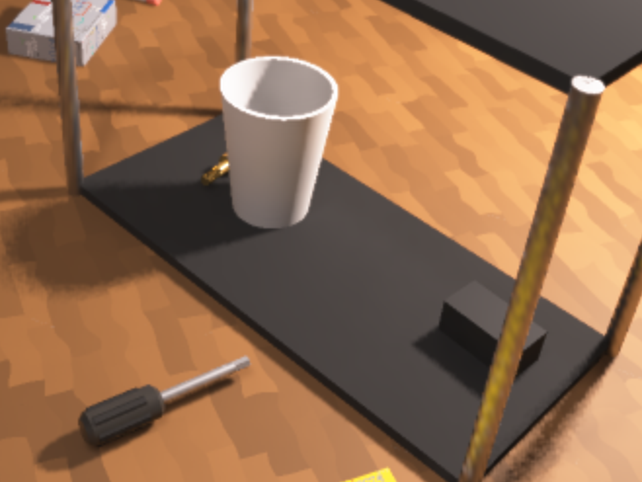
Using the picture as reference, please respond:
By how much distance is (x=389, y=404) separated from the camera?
0.57 m

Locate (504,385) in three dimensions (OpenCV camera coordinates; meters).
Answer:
(0.089, 0.069, 0.471)

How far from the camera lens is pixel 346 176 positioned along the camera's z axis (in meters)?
0.74

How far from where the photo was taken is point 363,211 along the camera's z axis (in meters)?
0.71

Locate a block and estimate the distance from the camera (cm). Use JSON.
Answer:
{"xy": [482, 322], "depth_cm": 59.4}

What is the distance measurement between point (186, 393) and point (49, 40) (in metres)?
0.40

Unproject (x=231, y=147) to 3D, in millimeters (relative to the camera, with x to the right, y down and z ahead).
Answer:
(-59, -63, 648)

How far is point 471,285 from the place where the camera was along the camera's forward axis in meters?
0.62

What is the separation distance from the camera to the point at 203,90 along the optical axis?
0.82 metres

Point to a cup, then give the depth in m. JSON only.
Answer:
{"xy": [276, 145], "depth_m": 0.625}

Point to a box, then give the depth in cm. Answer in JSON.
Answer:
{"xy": [40, 36], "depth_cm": 82.2}

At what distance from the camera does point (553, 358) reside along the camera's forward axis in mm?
612

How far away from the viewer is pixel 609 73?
378 mm

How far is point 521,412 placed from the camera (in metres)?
0.58
